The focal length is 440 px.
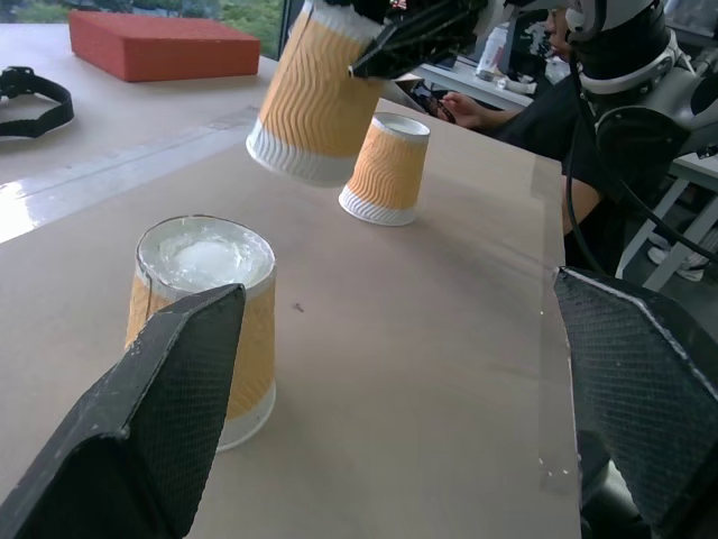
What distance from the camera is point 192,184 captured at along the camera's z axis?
37.7 centimetres

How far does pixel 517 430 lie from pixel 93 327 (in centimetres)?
23.2

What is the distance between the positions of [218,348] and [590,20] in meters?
0.36

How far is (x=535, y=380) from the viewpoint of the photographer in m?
0.28

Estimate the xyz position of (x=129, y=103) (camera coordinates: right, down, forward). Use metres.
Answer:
(-0.255, -0.188, 0.489)

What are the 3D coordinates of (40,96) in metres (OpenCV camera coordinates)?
(-0.323, -0.180, 0.445)

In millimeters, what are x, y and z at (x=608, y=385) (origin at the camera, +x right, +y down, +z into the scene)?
(44, 20, 77)

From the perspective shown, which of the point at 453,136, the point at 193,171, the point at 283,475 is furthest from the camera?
the point at 453,136

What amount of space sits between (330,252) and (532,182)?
1.236ft

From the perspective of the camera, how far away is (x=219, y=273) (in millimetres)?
167

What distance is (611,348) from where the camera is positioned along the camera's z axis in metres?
0.07

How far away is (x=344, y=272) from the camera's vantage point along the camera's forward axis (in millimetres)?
325

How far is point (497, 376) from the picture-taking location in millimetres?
273

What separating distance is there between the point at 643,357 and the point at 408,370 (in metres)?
0.20

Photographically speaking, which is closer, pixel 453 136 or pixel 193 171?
pixel 193 171

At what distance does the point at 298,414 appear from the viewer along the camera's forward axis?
0.21 meters

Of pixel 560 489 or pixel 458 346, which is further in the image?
pixel 458 346

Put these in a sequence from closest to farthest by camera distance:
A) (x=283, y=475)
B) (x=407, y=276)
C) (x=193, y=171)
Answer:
1. (x=283, y=475)
2. (x=407, y=276)
3. (x=193, y=171)

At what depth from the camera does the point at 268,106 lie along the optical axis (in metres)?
0.28

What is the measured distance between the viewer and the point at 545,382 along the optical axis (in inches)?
10.99

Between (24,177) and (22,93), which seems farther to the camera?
(22,93)

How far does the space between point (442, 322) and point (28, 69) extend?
0.47 meters

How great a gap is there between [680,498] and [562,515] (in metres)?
0.17
